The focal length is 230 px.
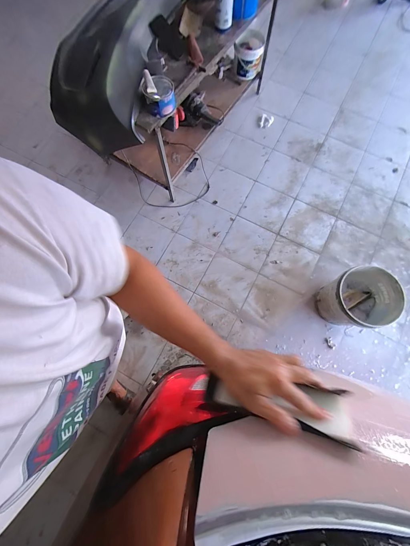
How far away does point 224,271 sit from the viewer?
145.8cm

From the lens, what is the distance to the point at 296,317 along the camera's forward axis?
137.2cm

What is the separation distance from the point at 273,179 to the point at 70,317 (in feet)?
5.49

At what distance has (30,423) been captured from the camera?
0.688 feet

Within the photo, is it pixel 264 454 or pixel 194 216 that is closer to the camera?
pixel 264 454

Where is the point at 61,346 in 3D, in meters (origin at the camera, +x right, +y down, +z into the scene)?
(-0.138, 0.071, 0.223)

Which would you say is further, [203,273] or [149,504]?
[203,273]

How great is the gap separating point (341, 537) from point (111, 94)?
56.70 inches

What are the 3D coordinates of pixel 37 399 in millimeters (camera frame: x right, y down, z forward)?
(-149, 113, 207)

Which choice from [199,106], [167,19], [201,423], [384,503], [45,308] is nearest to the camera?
[45,308]

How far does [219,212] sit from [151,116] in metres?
0.69

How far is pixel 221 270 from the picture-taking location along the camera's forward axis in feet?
4.79

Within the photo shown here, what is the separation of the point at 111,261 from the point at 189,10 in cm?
160.2

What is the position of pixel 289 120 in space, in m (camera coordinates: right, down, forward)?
(0.644, -1.166, 1.766)

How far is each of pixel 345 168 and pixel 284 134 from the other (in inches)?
19.75

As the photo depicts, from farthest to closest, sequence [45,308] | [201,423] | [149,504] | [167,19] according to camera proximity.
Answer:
1. [167,19]
2. [201,423]
3. [149,504]
4. [45,308]

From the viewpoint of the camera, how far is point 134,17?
1060 millimetres

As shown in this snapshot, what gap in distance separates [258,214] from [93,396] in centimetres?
144.5

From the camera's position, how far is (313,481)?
293 mm

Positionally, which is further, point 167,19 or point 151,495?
point 167,19

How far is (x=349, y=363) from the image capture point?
1294 millimetres

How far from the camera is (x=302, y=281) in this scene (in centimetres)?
144.2

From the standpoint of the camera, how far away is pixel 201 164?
1623 mm
